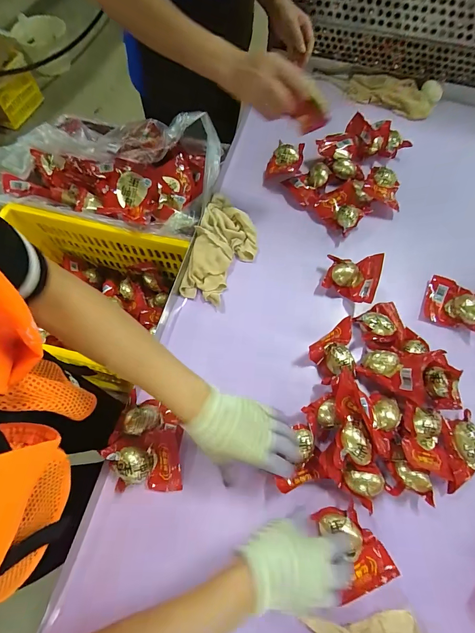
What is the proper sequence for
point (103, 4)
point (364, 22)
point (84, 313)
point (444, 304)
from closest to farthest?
1. point (84, 313)
2. point (103, 4)
3. point (444, 304)
4. point (364, 22)

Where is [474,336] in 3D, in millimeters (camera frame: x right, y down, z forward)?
(445, 37, 586)

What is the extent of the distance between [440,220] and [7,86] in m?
2.010

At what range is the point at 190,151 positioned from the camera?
0.769 metres

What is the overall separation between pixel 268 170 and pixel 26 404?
62.3cm

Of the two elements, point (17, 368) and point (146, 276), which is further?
point (146, 276)

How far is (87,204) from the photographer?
0.718 metres

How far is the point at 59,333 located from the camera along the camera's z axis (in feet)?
1.107

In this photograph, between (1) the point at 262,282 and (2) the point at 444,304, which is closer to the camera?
(2) the point at 444,304

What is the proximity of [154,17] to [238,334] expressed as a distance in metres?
0.518

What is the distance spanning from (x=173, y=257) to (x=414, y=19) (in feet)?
2.555

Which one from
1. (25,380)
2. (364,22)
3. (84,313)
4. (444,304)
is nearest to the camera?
(84,313)

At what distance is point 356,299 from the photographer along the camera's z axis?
0.588m

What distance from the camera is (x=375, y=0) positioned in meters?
0.701

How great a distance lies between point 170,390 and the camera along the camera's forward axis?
36.5 centimetres

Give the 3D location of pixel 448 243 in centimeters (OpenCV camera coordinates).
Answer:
(57.3, -19.9, 84.6)

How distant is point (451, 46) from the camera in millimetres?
751

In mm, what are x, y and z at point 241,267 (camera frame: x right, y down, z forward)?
(10, -129, 813)

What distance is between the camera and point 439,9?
70.2cm

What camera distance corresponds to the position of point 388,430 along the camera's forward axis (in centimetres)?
47.4

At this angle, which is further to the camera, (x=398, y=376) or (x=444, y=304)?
(x=444, y=304)

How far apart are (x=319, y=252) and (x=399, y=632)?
0.632 metres

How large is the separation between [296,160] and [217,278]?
339 millimetres
